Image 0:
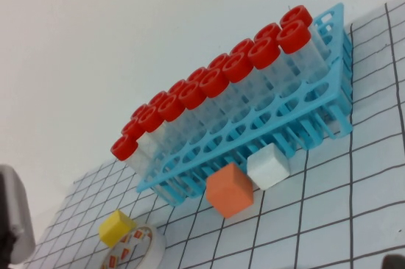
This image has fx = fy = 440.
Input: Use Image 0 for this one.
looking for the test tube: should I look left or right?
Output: Right.
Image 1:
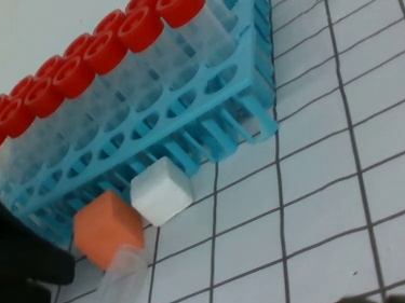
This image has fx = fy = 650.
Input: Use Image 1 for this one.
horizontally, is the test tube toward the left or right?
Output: Left.
